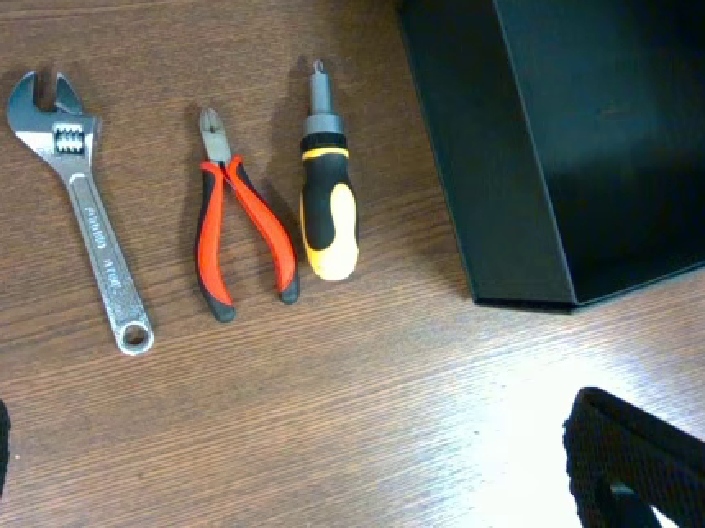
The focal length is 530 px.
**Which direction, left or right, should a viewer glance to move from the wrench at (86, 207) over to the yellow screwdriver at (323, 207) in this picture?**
Right.

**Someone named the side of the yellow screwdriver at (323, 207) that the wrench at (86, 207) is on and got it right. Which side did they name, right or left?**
Left.

